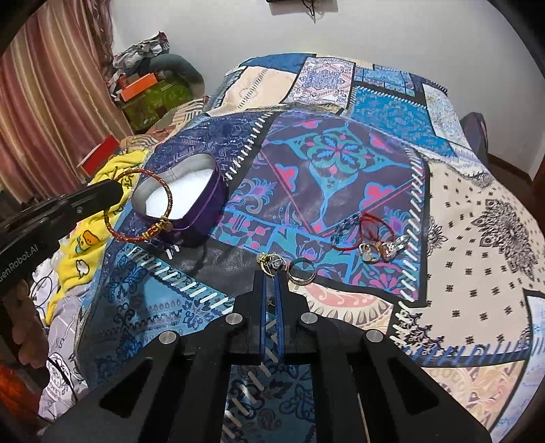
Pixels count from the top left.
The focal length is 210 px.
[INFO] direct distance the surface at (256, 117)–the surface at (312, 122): 8 cm
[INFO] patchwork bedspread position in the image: (340, 153)
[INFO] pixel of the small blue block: not found
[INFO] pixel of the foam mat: no foam mat in view
